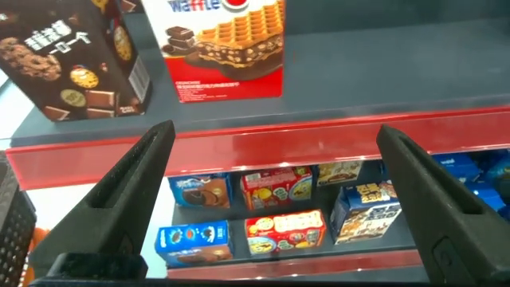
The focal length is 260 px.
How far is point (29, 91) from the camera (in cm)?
18.9
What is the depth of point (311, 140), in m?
0.20
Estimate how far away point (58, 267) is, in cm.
6.0
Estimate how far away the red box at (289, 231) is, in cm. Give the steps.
Physical span: about 12.7 cm
Endpoints: (247, 237), (325, 226)
Apparent span = sqrt((325 - 247)^2 + (237 - 226)^2) = 79 px
Distance = focal length * physical span / apparent span = 260 * 12.7 / 79 = 41.8 cm
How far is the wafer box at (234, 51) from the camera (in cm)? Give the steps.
Physical span: about 8.1 cm
Endpoints: (161, 51), (282, 51)
Apparent span = 282 - 161 = 121 px
Distance = focal length * physical span / apparent span = 260 * 8.1 / 121 = 17.4 cm
